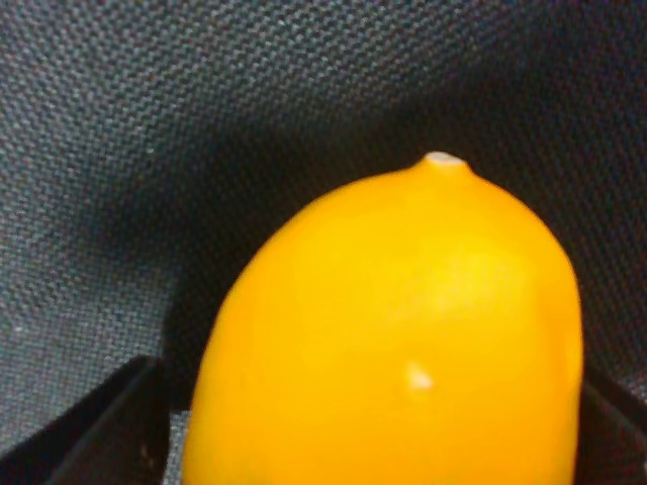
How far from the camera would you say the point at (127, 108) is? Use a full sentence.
The point at (127, 108) lies at roughly 0.116m from the camera.
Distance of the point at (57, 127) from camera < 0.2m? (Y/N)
Y
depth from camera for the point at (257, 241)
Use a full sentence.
The estimated depth of the point at (257, 241) from the camera is 0.123m.
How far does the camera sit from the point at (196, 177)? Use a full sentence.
The distance from the camera to the point at (196, 177) is 0.119m.
